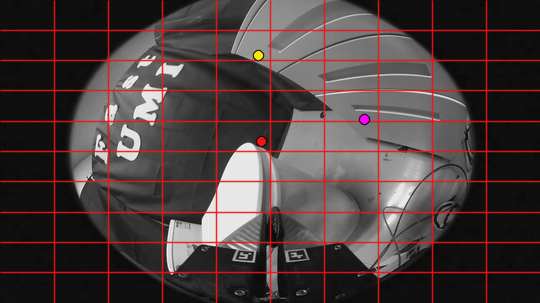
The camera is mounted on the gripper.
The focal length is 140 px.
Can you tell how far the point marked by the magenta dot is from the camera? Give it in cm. About 28.5 cm
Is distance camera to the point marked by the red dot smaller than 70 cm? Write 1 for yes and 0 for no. 0
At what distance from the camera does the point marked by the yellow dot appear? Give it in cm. About 19.3 cm
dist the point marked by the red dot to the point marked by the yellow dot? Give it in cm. About 99.7 cm
